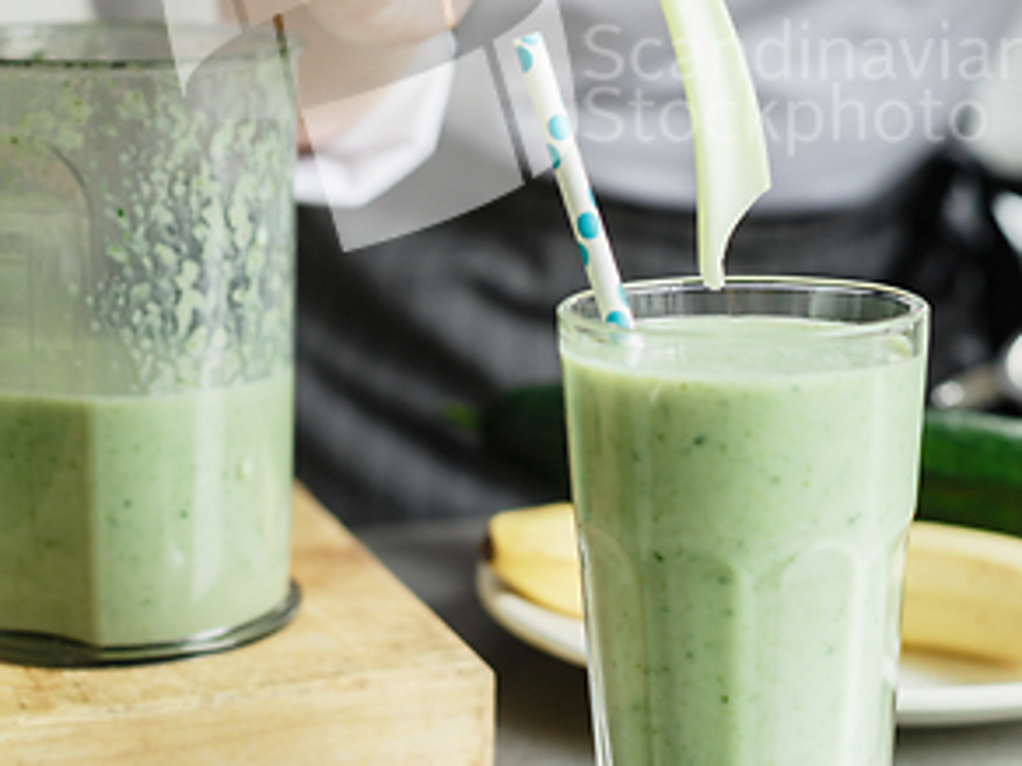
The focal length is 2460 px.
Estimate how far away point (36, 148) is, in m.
0.67
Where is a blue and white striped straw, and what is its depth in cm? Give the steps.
Location: (572, 180)
Edges: (526, 36), (621, 323)
Size in pixels = √((621 - 526)² + (323 - 36)²) = 302 px
True size ≈ 7.4 cm
Depth = focal length · true size / size in pixels = 2460 · 7.4 / 302 = 60.3 cm
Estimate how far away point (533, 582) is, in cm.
74.4
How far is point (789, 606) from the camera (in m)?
0.58
